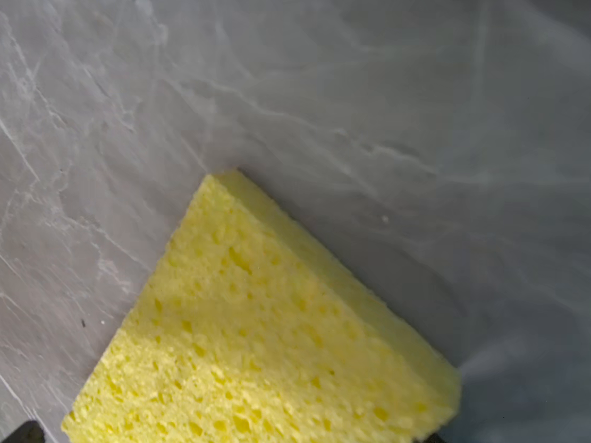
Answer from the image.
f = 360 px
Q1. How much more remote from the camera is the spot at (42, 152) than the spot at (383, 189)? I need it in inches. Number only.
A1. 1.6

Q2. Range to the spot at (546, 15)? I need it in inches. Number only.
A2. 3.4

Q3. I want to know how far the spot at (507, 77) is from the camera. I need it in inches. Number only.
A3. 3.5

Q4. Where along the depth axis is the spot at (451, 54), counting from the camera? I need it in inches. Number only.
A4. 3.6

